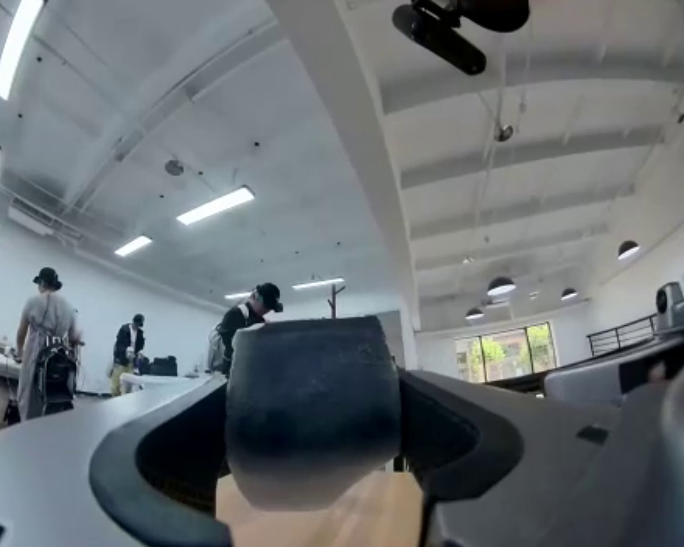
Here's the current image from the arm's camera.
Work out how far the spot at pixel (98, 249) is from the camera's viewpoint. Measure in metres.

Looks like 3.233 m.

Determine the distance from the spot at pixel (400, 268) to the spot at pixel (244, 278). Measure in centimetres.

That's roughly 514.7 cm.

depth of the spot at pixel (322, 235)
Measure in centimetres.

Estimated at 467.6 cm.

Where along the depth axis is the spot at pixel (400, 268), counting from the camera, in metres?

Roughly 2.632 m from the viewpoint.

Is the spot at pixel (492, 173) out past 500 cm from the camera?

No

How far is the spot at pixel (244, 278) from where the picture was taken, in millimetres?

That's 6430 mm.

